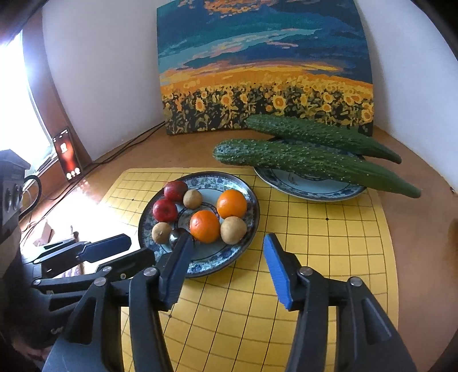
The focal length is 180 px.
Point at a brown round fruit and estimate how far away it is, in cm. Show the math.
Position in the image: (232, 226)
Endpoints: (223, 241), (241, 219)
Size in pixels = √((241 - 223)² + (241 - 219)²) = 28 px
Real size ≈ 2.7 cm
Distance from the camera = focal length · real size / size in pixels = 180 · 2.7 / 28 = 17.4 cm
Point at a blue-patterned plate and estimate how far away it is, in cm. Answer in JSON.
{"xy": [215, 256], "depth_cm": 16.7}
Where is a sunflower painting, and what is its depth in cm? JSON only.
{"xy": [232, 59], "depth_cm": 29.1}
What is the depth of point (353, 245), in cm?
14.8
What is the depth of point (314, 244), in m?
0.16
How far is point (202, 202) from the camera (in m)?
0.23
